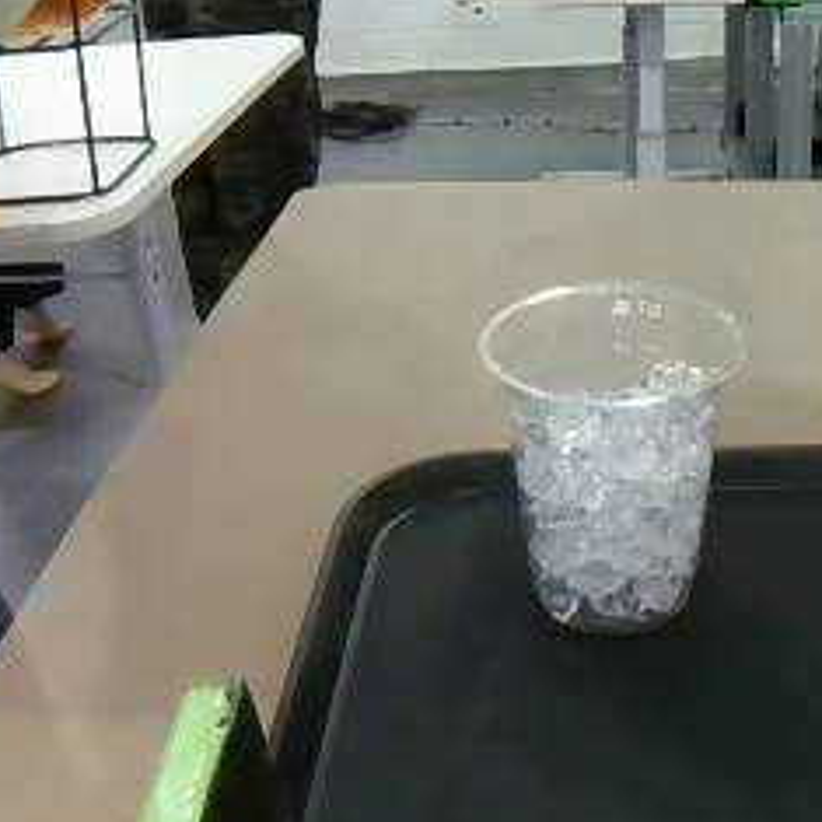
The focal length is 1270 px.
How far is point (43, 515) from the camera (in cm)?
200.3
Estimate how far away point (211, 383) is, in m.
0.633
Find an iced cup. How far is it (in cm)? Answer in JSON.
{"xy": [613, 452], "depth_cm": 40.4}
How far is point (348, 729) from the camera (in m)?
0.404
